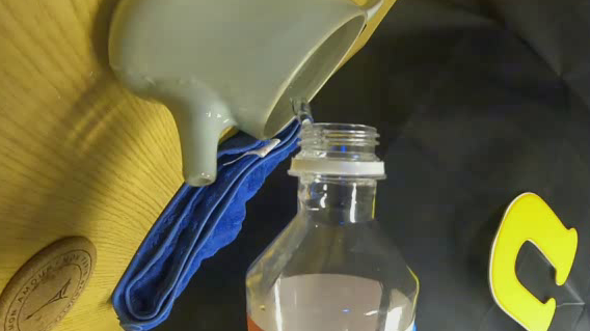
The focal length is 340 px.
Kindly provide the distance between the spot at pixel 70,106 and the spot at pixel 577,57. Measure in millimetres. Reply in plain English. Looks like 859mm.
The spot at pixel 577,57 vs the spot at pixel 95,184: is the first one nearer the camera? No.
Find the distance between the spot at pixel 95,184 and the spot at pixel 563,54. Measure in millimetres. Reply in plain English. approx 865mm
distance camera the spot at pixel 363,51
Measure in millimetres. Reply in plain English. 569mm.
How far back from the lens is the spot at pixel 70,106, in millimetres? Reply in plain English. It's roughly 90mm from the lens.
